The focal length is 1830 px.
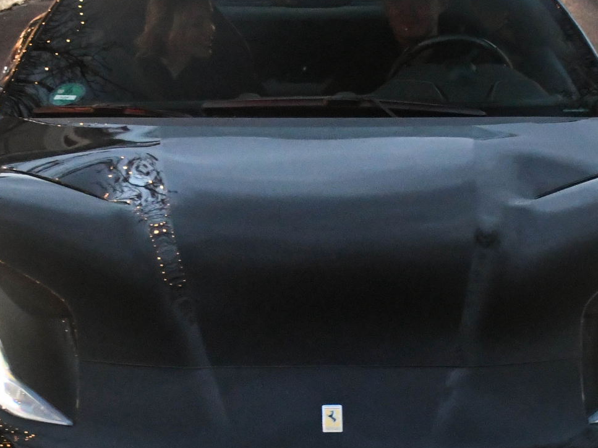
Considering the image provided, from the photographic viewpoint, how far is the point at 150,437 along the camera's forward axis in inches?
131

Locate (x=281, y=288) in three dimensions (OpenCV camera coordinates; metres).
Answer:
(-0.03, 0.13, 3.64)

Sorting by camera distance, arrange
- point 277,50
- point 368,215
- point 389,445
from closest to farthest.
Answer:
1. point 389,445
2. point 368,215
3. point 277,50

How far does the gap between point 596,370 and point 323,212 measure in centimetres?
74

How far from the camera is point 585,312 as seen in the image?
11.8 ft

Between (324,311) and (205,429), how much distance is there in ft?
1.31

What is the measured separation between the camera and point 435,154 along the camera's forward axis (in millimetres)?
4370

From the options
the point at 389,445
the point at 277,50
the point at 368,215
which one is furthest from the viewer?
the point at 277,50

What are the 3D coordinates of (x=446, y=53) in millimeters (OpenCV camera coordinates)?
(411, -474, 5123)

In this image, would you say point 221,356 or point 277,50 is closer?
point 221,356

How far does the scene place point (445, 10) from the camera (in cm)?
525

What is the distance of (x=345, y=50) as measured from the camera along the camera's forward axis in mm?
5179

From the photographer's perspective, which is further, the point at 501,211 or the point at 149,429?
the point at 501,211

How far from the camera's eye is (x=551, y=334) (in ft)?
11.7

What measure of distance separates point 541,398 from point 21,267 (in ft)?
3.57

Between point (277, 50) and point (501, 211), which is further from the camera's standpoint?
point (277, 50)

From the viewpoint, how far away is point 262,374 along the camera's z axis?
11.3 feet

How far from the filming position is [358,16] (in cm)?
525

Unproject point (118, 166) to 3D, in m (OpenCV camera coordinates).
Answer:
(-0.42, -0.13, 4.25)

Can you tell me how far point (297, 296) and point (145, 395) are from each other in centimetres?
40

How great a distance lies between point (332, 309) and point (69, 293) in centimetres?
52

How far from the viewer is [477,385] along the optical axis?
11.3 feet

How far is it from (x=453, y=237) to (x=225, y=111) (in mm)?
1158
